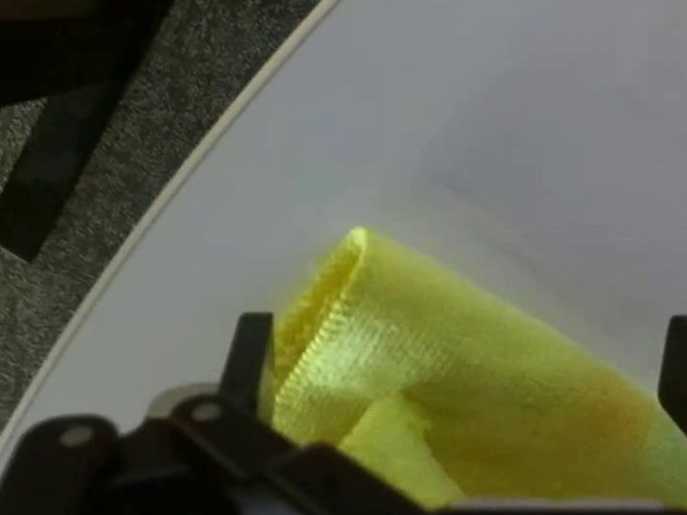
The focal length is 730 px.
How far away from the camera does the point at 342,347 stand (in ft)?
0.537

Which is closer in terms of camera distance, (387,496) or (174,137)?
(387,496)

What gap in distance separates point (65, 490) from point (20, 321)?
3.481ft

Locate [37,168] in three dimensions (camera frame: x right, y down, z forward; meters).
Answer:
(-0.387, -0.113, 0.912)

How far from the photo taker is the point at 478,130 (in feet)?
0.534

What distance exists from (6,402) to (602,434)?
1.123m

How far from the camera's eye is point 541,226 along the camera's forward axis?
0.556ft

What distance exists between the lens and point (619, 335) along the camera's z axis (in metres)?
0.177

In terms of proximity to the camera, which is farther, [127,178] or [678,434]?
[127,178]

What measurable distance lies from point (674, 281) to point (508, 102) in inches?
2.30

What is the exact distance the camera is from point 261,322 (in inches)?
5.85

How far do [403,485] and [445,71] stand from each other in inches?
3.60

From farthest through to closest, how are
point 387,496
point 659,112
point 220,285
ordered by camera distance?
point 220,285, point 659,112, point 387,496

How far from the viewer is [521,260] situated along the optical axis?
0.173 meters

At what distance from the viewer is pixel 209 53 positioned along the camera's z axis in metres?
0.894

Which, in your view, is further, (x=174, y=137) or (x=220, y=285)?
(x=174, y=137)

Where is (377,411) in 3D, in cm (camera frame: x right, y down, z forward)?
(0.8, 3.5, 16.8)

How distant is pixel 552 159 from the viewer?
164 mm

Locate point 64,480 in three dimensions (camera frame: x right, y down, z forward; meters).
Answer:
(-0.037, 0.030, 0.097)

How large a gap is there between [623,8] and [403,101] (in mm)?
49

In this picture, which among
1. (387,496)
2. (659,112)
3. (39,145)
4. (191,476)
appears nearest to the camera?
(387,496)

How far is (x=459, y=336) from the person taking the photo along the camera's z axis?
0.160 meters

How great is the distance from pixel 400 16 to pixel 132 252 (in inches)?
3.38
